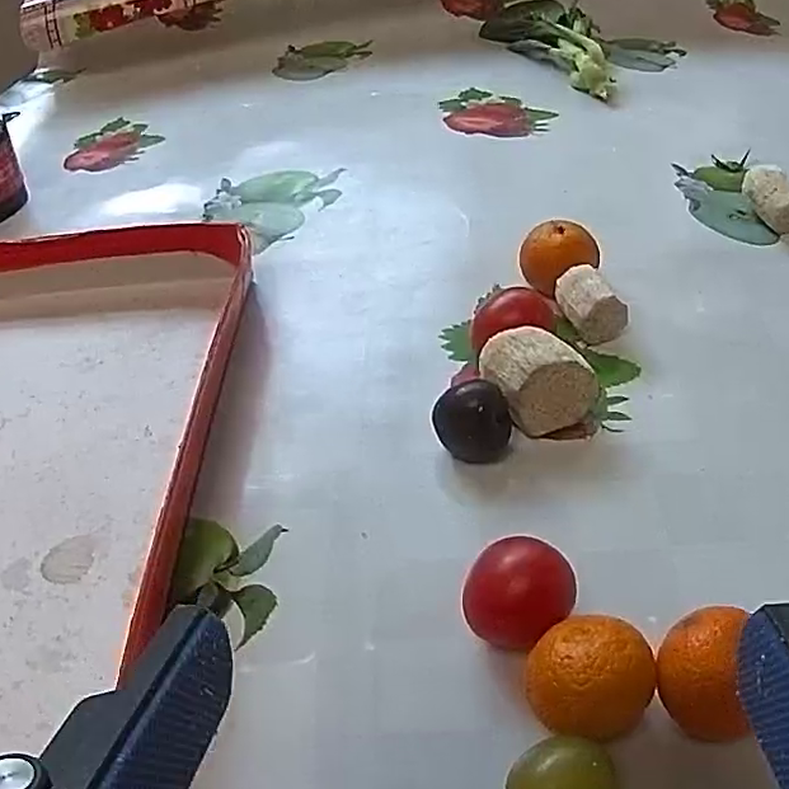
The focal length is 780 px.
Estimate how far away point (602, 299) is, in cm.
31.3
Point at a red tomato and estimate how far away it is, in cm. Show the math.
Pixel: (512, 316)
Opposite edges: (470, 328), (552, 302)
Size in pixels = √((552 - 470)² + (328 - 302)²) = 86 px
Physical size ≈ 3.4 cm
Distance = focal length × physical size / size in pixels = 780 × 3.4 / 86 = 30.8 cm
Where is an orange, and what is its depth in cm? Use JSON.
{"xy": [557, 253], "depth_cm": 33.4}
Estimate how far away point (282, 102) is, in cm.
52.9
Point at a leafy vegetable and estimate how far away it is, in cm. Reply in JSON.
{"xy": [567, 37], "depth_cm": 56.2}
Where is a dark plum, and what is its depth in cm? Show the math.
Pixel: (472, 422)
Opposite edges: (459, 380), (486, 463)
Size in pixels = √((486 - 459)² + (463 - 380)²) = 87 px
Physical size ≈ 3.1 cm
Distance = focal length × physical size / size in pixels = 780 × 3.1 / 87 = 27.8 cm
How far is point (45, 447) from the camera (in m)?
0.28
